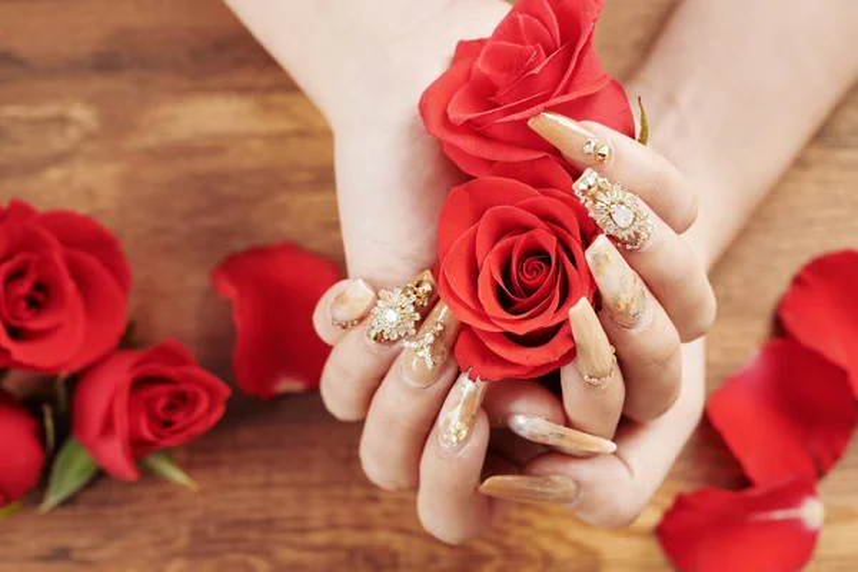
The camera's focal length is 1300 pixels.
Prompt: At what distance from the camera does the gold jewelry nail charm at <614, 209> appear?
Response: 30.1 centimetres from the camera.

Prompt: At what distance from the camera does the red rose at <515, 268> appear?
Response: 29.3 centimetres from the camera.

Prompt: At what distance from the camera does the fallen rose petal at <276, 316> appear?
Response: 41.0 centimetres from the camera.

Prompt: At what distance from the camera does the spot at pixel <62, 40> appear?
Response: 43.2 centimetres from the camera.

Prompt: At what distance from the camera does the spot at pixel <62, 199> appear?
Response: 42.3 centimetres from the camera.

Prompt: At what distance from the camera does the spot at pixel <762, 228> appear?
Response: 42.0 centimetres from the camera.

